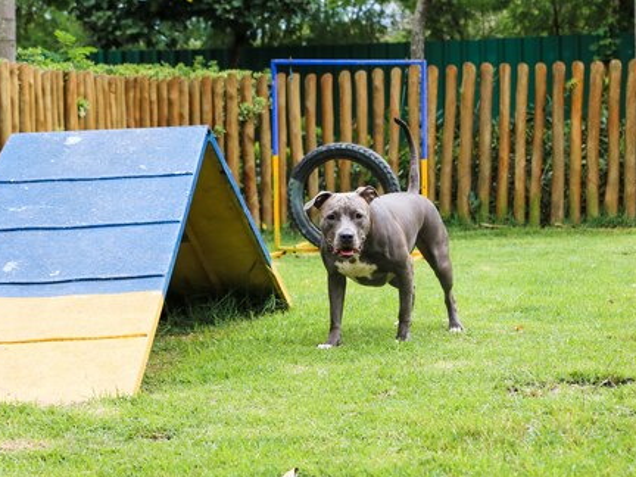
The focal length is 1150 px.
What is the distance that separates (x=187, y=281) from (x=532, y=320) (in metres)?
2.65

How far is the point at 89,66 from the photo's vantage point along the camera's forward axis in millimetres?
13291

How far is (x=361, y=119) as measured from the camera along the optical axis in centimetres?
1377

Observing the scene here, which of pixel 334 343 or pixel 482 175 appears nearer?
pixel 334 343

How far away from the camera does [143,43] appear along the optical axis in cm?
2172

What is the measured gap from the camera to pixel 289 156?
14.2 meters

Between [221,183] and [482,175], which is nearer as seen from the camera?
[221,183]

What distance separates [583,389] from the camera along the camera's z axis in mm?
5309

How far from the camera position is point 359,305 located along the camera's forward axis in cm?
842

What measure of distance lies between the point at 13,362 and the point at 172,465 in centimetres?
177

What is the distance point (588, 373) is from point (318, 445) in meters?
1.58

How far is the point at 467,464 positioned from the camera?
4.26m

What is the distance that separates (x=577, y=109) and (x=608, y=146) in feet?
1.86

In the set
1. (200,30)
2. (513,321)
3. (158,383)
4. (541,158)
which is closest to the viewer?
(158,383)

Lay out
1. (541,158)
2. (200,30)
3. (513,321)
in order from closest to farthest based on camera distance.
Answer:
(513,321) < (541,158) < (200,30)

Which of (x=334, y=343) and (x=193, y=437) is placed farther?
(x=334, y=343)

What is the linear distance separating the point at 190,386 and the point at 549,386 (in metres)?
1.85

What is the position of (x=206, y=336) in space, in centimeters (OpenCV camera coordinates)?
(-72, 64, 754)

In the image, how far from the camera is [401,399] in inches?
211

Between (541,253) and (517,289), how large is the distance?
8.01ft

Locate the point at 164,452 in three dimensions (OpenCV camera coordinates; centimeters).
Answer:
(-62, 86, 466)

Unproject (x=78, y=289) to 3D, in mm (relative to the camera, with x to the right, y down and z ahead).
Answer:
(-1364, 290, 6656)

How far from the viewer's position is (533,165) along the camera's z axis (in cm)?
1351
